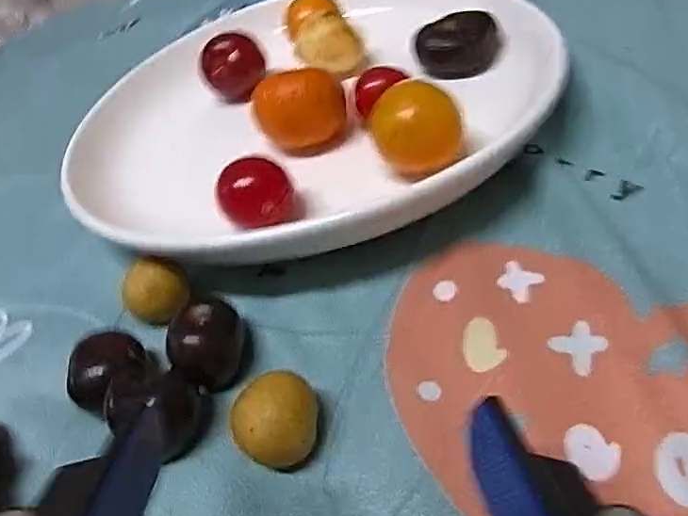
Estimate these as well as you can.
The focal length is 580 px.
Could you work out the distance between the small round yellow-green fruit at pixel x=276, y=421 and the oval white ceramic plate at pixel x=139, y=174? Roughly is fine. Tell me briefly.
Estimated: 19 centimetres.
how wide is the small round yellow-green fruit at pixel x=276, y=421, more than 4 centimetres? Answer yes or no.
No
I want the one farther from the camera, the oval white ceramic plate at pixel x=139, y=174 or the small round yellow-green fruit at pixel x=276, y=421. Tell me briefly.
Probably the oval white ceramic plate.
